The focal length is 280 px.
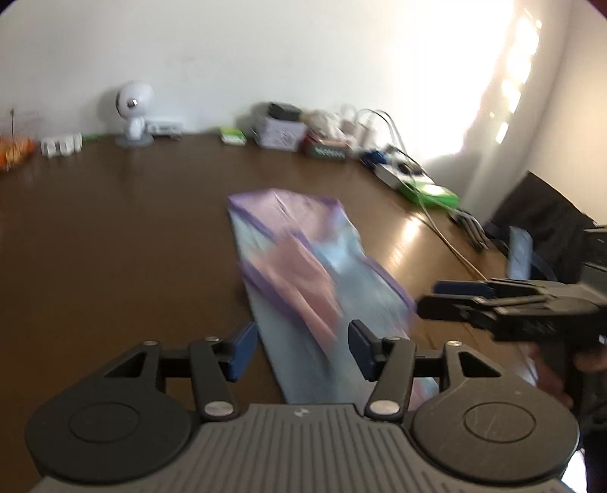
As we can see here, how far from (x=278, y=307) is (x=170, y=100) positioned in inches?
21.01

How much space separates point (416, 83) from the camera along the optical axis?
632 mm

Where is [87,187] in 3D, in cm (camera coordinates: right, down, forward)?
(-31.3, -10.0, 31.6)

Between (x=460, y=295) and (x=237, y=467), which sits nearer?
(x=237, y=467)

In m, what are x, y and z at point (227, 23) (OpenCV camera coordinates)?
(-0.155, -0.485, 0.427)

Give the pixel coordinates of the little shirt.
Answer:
[311,280]

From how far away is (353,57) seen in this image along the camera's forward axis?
1.808 feet

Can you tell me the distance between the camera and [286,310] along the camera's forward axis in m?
0.245

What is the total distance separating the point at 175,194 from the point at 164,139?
24.2 cm

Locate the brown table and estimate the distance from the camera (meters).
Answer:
(114,235), 0.263 meters

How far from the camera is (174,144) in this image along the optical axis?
0.489 m

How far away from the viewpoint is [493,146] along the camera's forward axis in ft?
2.826

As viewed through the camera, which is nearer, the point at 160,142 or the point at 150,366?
the point at 150,366

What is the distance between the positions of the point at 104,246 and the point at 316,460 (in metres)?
0.297

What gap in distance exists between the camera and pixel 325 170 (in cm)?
55.4

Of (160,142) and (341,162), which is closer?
(160,142)

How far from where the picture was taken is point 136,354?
0.262 ft

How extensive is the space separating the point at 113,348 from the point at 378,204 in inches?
17.73

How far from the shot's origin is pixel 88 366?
15.2cm
